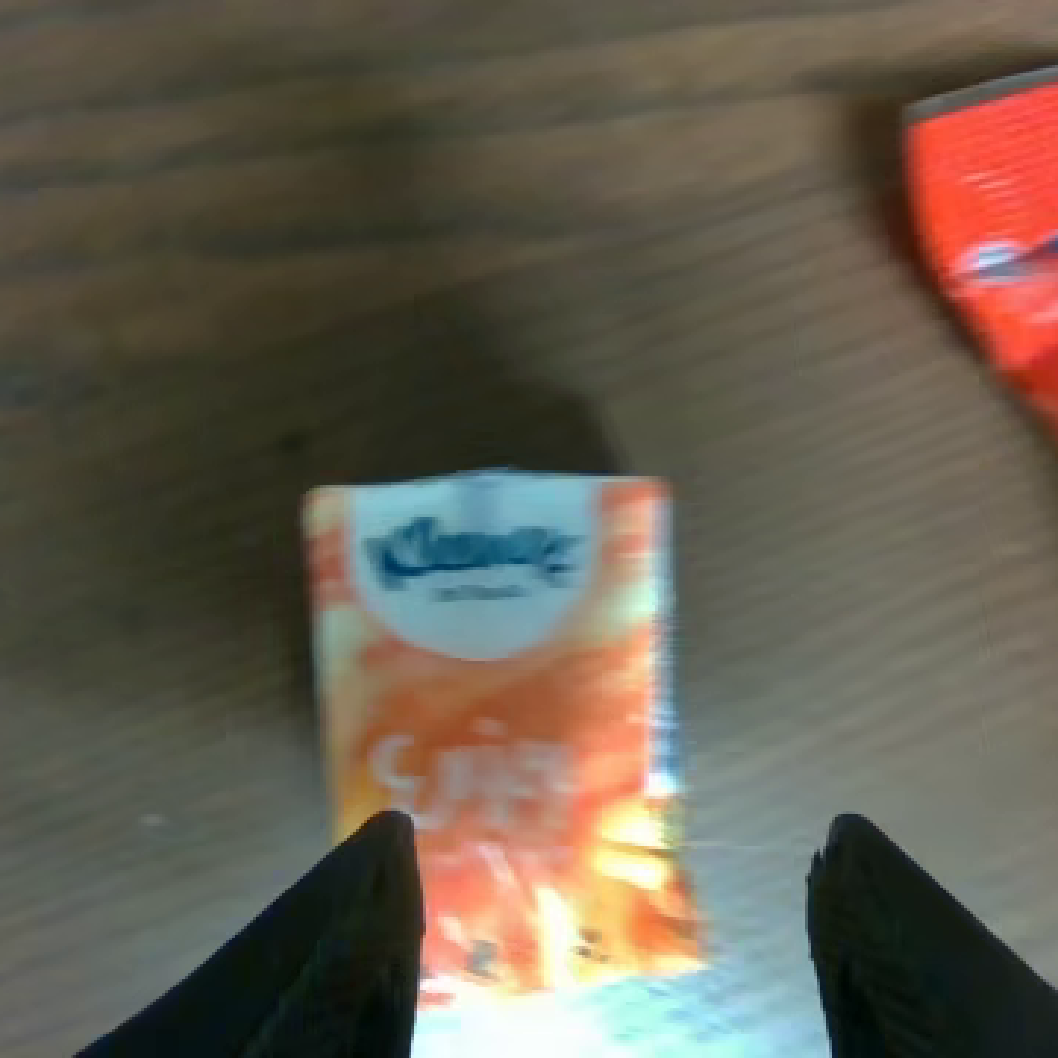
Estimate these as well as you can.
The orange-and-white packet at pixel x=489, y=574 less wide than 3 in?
yep
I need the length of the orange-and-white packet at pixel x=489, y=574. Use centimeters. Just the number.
7.0
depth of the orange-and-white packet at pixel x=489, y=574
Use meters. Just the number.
0.130
